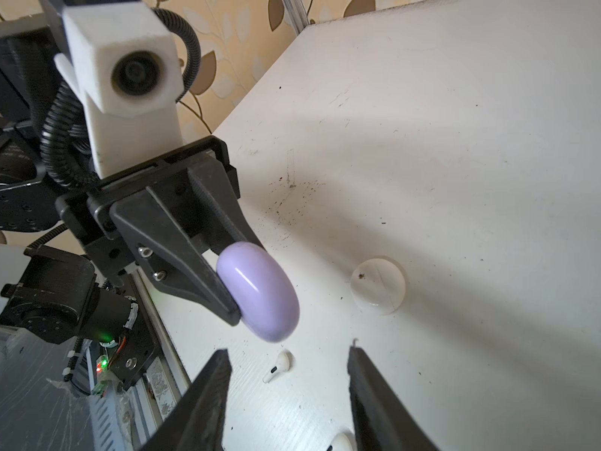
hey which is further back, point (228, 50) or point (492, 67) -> The farther one is point (228, 50).
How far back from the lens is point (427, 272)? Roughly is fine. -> It's roughly 10 inches from the lens.
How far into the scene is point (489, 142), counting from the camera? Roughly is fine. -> 11 inches or so.
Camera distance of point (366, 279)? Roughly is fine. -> 10 inches or so.
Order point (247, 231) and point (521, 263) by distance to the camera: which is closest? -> That's point (247, 231).
